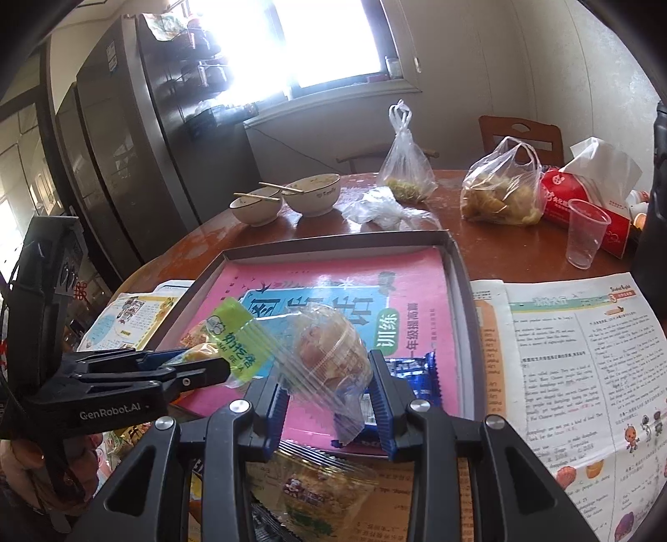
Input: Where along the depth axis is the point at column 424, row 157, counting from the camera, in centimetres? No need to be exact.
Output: roughly 37 cm
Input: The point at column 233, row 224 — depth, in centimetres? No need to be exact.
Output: roughly 56 cm
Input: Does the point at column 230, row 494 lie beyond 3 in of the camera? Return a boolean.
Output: false
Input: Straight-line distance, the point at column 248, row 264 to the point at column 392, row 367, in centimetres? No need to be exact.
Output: roughly 26 cm
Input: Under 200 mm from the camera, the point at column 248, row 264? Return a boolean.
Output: false
